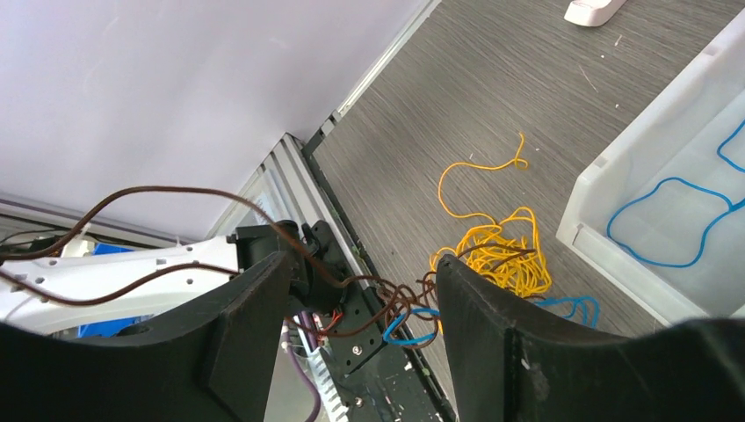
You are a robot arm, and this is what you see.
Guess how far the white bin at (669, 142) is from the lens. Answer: 27.2 cm.
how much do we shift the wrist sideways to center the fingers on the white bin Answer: 22.1 cm right.
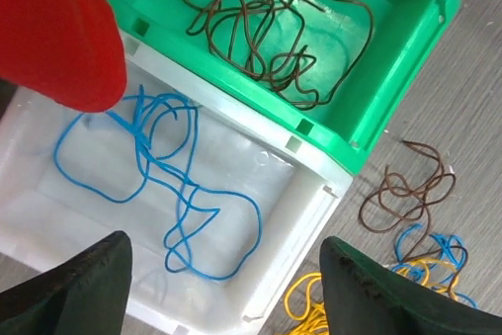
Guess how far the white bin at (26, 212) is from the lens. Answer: 23.2 cm.
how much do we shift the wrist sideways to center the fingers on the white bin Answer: 10.9 cm left.
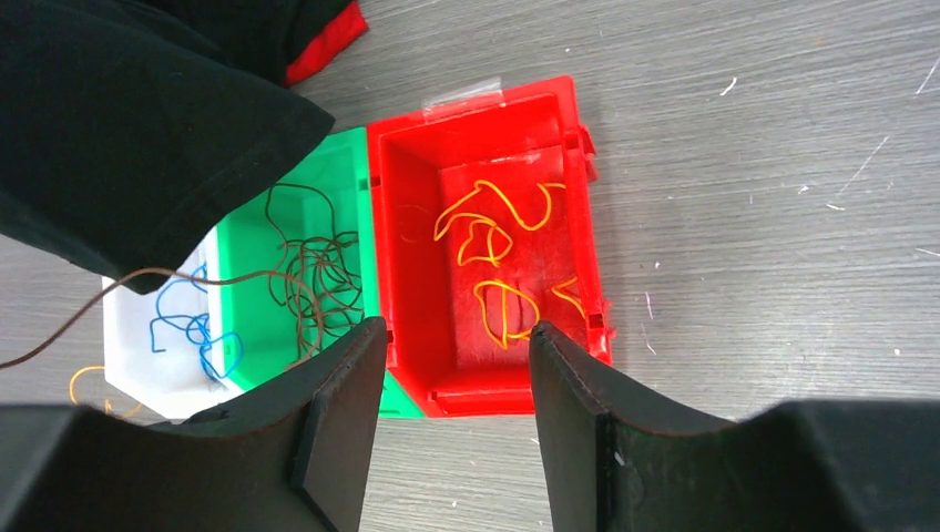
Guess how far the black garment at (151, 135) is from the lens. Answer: 17.9 cm.
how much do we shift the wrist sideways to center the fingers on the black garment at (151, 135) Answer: 11.5 cm left.
